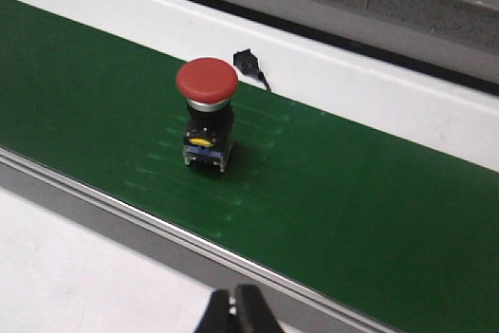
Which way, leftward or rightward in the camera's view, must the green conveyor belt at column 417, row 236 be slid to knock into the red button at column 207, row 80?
leftward
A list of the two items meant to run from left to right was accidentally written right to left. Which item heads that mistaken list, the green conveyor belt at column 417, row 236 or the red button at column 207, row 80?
the green conveyor belt
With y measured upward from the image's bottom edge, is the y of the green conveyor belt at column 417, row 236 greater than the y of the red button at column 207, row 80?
no
